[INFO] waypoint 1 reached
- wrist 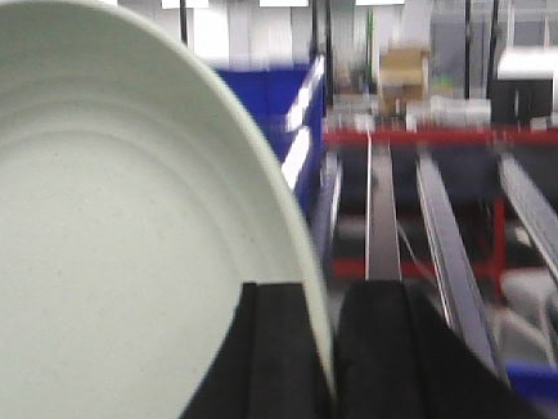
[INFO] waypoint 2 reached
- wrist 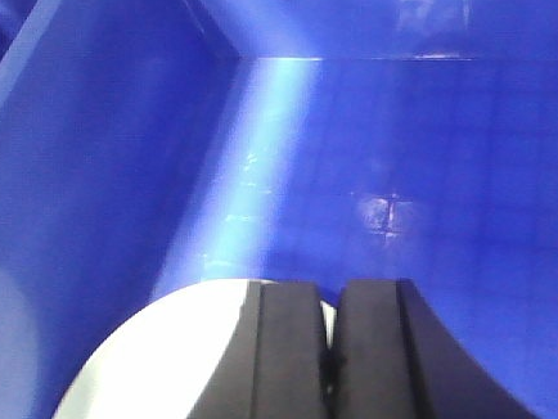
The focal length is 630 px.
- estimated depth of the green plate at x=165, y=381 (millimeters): 418
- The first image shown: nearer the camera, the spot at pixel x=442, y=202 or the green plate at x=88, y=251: green plate at x=88, y=251
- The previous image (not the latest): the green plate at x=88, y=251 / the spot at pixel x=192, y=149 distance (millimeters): 45
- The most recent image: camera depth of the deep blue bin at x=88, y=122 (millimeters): 422
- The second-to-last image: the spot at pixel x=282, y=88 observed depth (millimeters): 1083
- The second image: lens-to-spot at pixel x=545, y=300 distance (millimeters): 379
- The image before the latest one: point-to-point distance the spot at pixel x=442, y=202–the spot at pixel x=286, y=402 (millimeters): 915
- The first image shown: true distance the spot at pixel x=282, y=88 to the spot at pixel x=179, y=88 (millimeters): 948
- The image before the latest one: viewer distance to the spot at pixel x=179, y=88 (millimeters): 152
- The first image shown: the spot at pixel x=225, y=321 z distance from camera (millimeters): 159
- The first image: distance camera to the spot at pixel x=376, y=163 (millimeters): 1074
